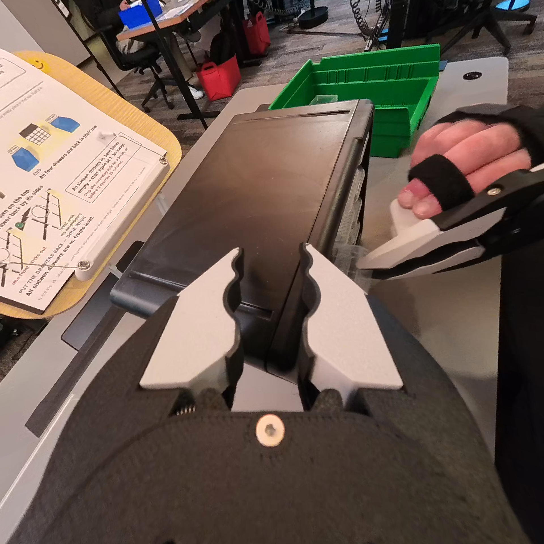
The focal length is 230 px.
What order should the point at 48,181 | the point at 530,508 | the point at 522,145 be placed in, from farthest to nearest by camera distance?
the point at 48,181, the point at 530,508, the point at 522,145

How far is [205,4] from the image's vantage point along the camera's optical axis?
1.94 m

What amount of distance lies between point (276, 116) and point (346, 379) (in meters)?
0.28

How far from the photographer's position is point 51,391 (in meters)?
0.41

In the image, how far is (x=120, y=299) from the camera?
0.580 feet

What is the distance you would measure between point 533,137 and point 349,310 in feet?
0.65

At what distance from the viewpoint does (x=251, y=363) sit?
0.13 metres

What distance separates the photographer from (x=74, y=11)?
109.48 inches

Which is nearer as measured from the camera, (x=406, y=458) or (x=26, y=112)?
(x=406, y=458)

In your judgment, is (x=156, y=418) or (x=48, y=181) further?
(x=48, y=181)

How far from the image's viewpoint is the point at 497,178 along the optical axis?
16.3cm

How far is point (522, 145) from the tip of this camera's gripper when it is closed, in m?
0.19

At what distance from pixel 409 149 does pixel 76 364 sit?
2.537 feet

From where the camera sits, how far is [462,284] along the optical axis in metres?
0.32

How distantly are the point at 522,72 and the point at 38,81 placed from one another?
2.47 metres

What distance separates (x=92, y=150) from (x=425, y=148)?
41.3 centimetres

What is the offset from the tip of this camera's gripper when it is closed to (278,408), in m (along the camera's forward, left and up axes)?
(0.151, -0.008, -0.196)

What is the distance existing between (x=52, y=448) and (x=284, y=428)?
0.52 metres

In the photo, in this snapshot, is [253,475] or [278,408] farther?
[278,408]

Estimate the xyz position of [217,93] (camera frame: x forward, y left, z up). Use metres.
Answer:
(2.457, 0.590, 1.920)

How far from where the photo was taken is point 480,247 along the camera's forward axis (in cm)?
18.6

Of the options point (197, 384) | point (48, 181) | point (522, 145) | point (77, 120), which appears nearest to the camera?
point (197, 384)

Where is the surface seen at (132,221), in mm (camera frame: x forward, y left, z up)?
(322, 197, 72)

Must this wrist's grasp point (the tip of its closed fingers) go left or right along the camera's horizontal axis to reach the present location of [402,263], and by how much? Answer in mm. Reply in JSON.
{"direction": "right", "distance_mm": 116}

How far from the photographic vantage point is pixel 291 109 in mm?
249

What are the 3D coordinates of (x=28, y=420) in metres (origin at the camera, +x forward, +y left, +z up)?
(0.392, 0.419, -0.256)

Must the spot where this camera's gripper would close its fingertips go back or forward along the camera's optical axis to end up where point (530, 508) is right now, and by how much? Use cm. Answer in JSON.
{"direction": "forward", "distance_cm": 5.9}
